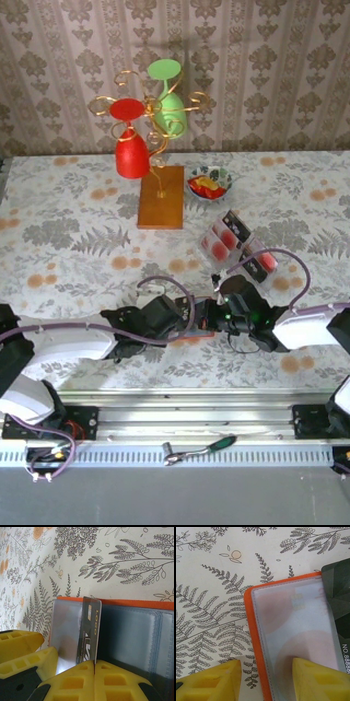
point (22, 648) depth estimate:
17.2 centimeters
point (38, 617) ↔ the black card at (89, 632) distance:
13.2 centimeters
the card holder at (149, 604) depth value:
8.7 centimeters
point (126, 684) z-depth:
6.5 centimeters
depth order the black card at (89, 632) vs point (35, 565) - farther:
Point (35, 565)
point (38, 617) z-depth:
21.3 centimeters
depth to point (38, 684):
12.4 centimeters
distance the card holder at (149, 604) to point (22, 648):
15.1 centimeters
